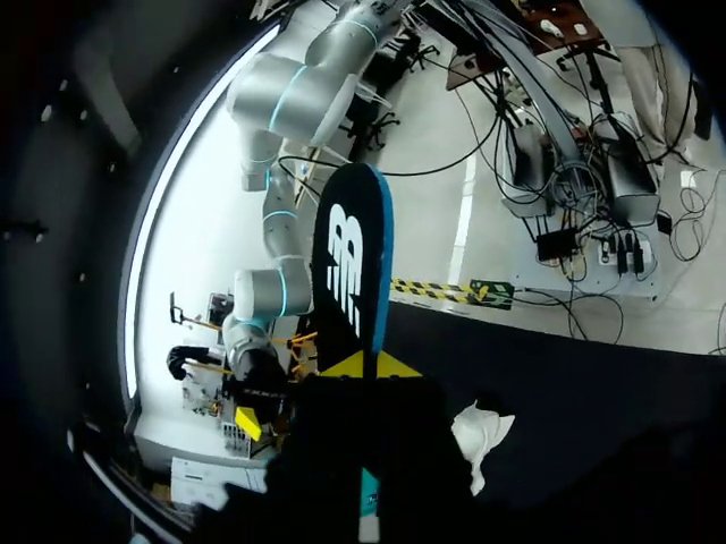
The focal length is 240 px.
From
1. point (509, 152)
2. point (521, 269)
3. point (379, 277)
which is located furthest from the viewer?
point (521, 269)

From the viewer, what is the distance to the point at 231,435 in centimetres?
238.8

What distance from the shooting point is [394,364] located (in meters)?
0.099

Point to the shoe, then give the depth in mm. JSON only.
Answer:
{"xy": [482, 436], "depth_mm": 279}

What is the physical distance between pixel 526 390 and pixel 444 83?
10.086ft

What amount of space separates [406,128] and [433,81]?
0.862m

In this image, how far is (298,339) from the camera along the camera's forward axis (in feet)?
8.146

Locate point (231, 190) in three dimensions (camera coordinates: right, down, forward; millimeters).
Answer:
(-1755, -980, 2618)

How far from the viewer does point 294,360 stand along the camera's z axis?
3.089m

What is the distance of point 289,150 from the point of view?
300.4cm

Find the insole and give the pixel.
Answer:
[354,254]

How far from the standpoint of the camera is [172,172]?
2137 mm

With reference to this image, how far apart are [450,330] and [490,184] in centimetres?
127.5

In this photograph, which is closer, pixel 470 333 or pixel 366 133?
pixel 470 333

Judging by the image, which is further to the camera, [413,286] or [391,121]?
[391,121]

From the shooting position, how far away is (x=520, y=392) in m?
0.319

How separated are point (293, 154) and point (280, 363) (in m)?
2.975

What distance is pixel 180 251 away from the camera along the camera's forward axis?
2.327 metres

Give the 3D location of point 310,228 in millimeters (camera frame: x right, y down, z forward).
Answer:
(-793, -529, 3194)
